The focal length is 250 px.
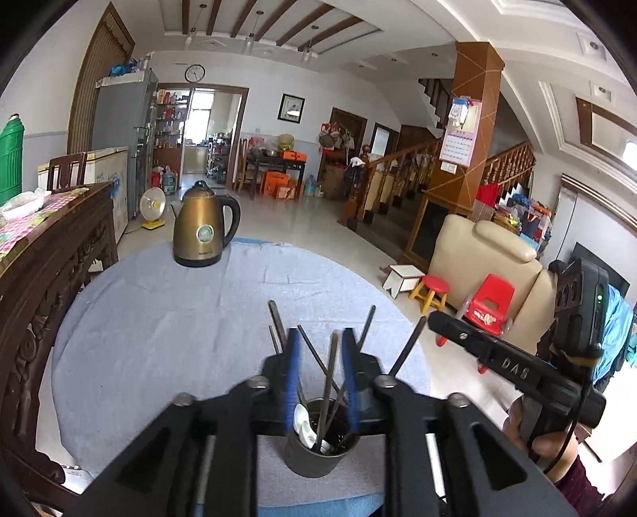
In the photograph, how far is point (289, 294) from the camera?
62.6cm

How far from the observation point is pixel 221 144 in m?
4.063

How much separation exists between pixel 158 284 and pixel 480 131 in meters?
2.519

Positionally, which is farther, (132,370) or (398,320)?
(398,320)

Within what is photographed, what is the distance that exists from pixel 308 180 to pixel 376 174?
6.785 feet

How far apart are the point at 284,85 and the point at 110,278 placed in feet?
15.848

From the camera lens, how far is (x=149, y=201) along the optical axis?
202.4cm

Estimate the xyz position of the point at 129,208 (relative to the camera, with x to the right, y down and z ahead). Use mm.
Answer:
(-2171, -749, 2136)

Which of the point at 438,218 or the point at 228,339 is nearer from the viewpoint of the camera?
the point at 228,339

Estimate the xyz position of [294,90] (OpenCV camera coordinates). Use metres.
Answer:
(-0.445, -3.586, 3.808)

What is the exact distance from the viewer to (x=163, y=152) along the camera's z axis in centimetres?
330.5

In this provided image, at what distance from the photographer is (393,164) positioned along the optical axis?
10.758 ft

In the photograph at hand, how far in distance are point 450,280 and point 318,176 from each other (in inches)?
159.39

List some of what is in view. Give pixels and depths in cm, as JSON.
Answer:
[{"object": "bronze kettle", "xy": [201, 229], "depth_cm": 60.2}, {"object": "round table", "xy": [139, 326], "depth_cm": 39.8}, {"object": "dark utensil cup", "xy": [315, 449], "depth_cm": 20.8}]

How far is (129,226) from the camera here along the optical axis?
2.088 meters

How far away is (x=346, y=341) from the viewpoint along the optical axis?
0.355 ft

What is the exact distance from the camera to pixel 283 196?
13.888 ft

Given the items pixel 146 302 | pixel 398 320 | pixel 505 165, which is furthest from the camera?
pixel 505 165
